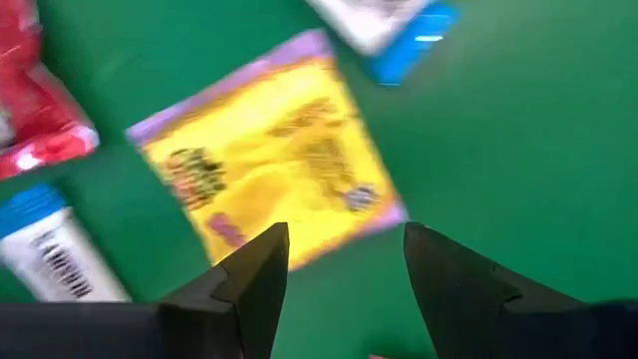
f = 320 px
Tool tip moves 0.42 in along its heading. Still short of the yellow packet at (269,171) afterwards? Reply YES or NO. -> YES
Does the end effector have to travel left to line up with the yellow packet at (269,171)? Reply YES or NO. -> YES
